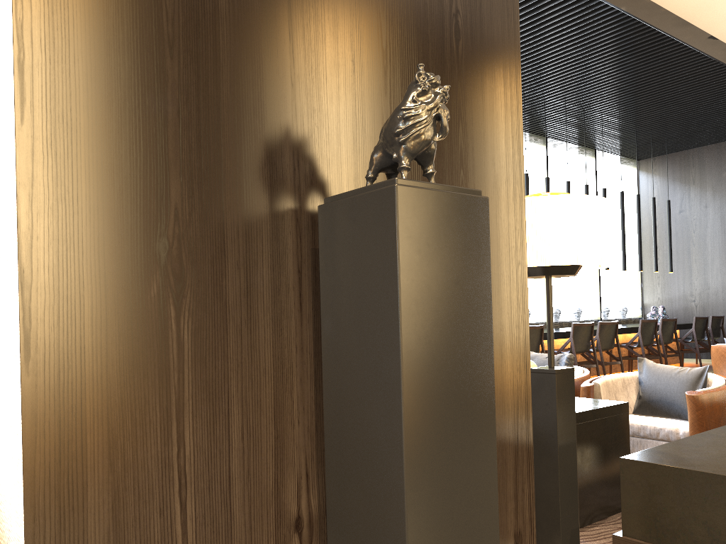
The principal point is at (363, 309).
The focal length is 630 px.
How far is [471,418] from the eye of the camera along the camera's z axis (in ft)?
3.82

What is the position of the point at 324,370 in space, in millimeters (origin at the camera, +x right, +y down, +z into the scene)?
(-77, 121, 1245)

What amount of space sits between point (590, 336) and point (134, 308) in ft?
24.9

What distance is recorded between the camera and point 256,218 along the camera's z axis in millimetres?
1228

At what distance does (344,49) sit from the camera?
4.50 ft

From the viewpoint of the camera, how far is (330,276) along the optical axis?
122 cm

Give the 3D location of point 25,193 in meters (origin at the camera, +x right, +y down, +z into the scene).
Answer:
(-0.53, -0.18, 0.98)

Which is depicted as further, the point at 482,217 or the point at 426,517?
the point at 482,217

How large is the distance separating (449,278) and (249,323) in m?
0.39

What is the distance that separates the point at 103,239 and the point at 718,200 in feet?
41.2

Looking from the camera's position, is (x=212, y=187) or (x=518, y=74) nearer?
(x=212, y=187)

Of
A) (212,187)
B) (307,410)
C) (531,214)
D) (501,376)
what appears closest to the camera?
(212,187)

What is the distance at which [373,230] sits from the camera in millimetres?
1116

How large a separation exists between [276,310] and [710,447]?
158 cm

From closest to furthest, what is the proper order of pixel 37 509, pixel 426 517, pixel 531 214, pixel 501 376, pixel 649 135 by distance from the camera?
pixel 37 509 → pixel 426 517 → pixel 501 376 → pixel 531 214 → pixel 649 135

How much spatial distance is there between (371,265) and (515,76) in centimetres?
93

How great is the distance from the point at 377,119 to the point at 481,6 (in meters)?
0.52

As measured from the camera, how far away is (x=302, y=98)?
4.27 ft

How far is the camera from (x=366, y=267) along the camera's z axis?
1.13 m

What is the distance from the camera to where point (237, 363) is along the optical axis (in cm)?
120

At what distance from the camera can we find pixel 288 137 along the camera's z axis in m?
1.28

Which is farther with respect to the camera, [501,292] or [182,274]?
[501,292]

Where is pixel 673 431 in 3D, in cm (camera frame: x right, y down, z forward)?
(163, 64, 329)
